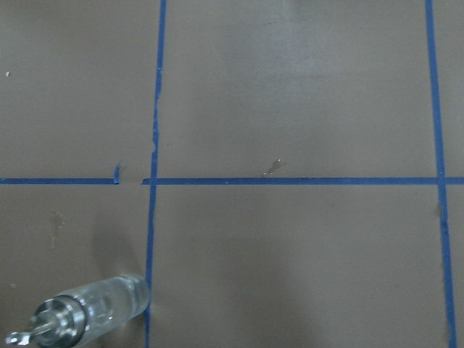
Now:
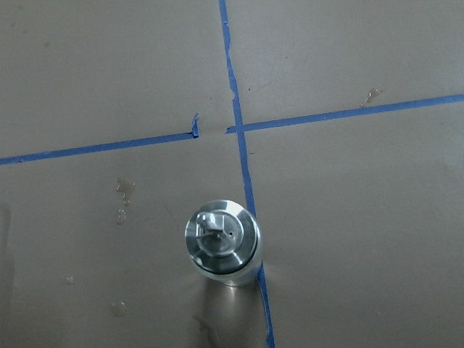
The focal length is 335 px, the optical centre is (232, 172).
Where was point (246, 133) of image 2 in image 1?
[157, 186]
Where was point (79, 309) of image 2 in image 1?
[17, 310]
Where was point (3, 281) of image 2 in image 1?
out of view
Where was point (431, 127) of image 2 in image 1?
[319, 207]
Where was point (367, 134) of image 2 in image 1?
[260, 204]
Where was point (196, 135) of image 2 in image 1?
[116, 182]
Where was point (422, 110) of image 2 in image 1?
[317, 188]
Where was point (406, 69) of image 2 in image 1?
[314, 143]
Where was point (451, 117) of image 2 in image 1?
[342, 199]
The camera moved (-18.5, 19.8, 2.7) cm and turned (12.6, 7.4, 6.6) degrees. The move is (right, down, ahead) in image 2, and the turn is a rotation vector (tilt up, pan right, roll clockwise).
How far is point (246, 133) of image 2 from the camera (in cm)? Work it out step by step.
In image 1: (157, 186)
Lens distortion: small
Without the rotation = (157, 186) rotated by (-12.6, -7.4, -6.6) degrees = (113, 276)
Disparity in y = 276 - 133 = 143 px
Pixels from centre = 276 - 172 = 104 px
Depth = (focal length · move down - pixels from centre · move ahead) / disparity = (335 · 19.8 - 104 · 2.7) / 143 = (6633 - 280.8) / 143 = 6352.2 / 143 = 44.4 cm
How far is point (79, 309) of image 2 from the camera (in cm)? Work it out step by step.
In image 1: (17, 310)
Lens distortion: small
Without the rotation = (17, 310) rotated by (-12.6, -7.4, -6.6) degrees = (-62, 463)
Disparity in y = 463 - 309 = 154 px
Pixels from centre = 463 - 172 = 291 px
Depth = (focal length · move down - pixels from centre · move ahead) / disparity = (335 · 19.8 - 291 · 2.7) / 154 = (6633 - 785.7) / 154 = 5847.3 / 154 = 38.0 cm
